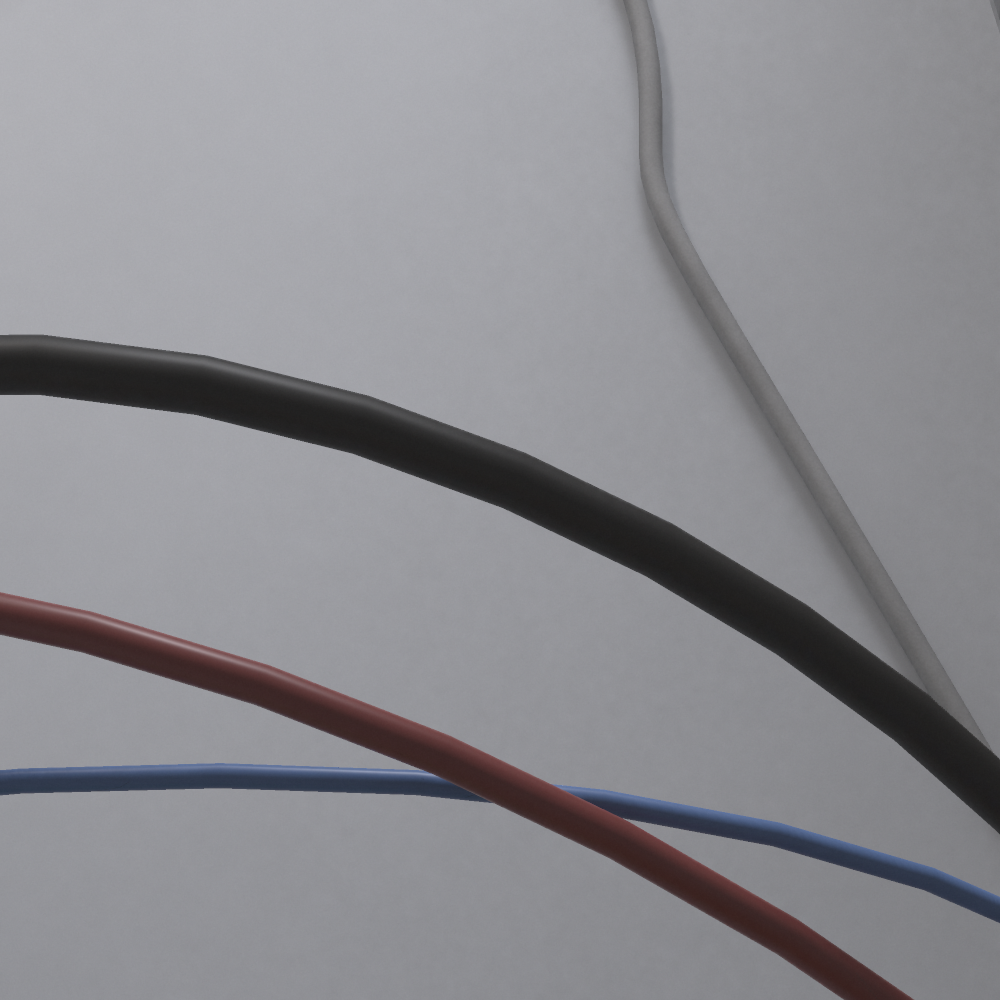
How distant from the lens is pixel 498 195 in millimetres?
705

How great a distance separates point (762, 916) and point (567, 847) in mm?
260

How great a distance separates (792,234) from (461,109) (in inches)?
3.97

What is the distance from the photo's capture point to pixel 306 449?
0.670m

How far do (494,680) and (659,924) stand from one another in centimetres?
7.5

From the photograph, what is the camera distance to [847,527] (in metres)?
0.657

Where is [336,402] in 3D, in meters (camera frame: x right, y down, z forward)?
(-0.025, -0.015, 0.380)

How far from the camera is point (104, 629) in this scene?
1.172 feet

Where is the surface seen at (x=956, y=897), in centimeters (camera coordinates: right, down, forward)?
(6.9, 6.0, 38.1)

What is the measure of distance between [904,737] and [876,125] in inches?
13.90

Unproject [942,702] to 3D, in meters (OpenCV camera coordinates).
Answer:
(0.112, 0.051, 0.638)

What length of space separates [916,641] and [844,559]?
0.102ft

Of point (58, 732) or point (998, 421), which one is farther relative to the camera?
point (998, 421)

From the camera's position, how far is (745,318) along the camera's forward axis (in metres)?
0.691

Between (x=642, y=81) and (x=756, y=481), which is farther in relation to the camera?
(x=642, y=81)

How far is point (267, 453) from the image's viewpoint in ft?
2.197

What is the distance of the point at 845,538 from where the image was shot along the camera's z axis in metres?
0.657

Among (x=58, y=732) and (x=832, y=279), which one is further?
(x=832, y=279)

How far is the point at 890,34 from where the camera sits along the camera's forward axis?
2.401 feet

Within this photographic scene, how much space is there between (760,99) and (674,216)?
2.01 inches

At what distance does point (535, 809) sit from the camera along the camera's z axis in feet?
1.179
